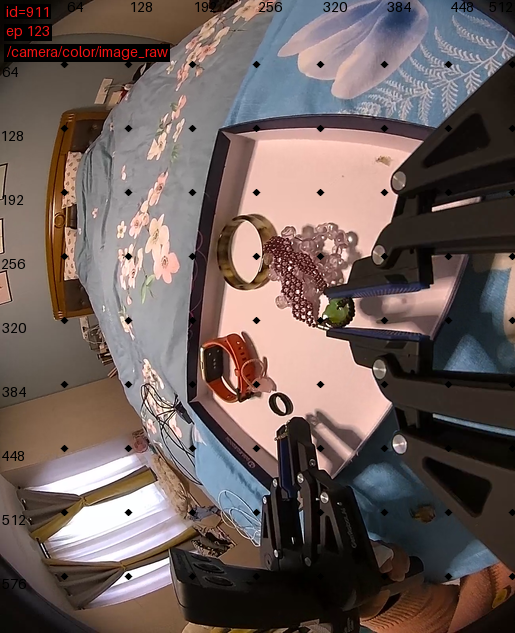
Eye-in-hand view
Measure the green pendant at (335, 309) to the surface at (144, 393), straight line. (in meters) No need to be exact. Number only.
1.04
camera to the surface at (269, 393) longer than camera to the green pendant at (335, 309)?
Yes
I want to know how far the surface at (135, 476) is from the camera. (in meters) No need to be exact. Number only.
1.73
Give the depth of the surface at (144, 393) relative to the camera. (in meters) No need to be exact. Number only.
0.90
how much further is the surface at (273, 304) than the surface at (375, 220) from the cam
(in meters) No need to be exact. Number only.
0.07
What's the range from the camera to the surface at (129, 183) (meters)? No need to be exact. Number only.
0.65
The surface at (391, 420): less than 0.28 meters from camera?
Yes
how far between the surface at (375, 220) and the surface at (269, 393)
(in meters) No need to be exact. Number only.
0.17
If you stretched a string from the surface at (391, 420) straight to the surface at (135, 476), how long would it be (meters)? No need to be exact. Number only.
2.67
